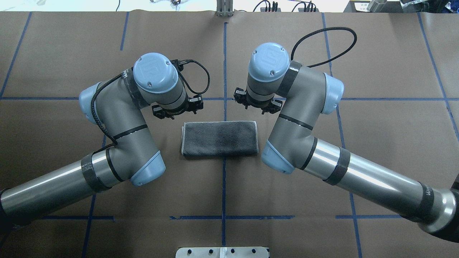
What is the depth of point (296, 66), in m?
0.498
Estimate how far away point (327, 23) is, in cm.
102.5
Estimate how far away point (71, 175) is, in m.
0.471
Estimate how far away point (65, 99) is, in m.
0.893
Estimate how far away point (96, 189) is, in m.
0.486
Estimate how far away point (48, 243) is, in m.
0.728
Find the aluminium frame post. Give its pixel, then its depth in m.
(224, 8), 0.989 m
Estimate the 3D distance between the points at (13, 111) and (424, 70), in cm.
148.6
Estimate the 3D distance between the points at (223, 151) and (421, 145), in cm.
66.9
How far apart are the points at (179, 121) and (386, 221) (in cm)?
72.4
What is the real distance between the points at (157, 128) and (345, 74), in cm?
71.2
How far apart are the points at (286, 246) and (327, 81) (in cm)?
49.9
